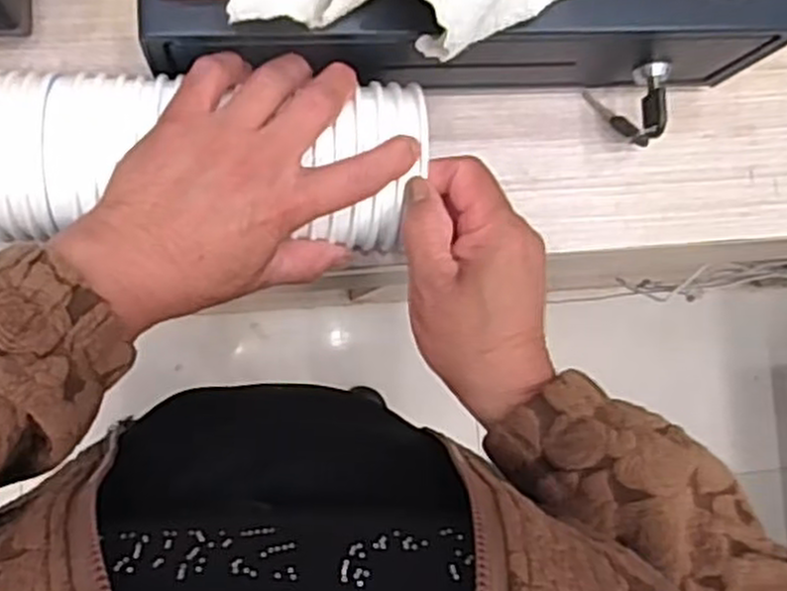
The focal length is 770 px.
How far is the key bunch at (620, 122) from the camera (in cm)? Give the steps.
Opposite edges: (583, 98), (666, 98)
Actual span ≈ 4.9 cm
Apparent span = 666 − 583 = 83 px
Depth = focal length × actual span / apparent span = 770 × 4.9 / 83 = 45.5 cm
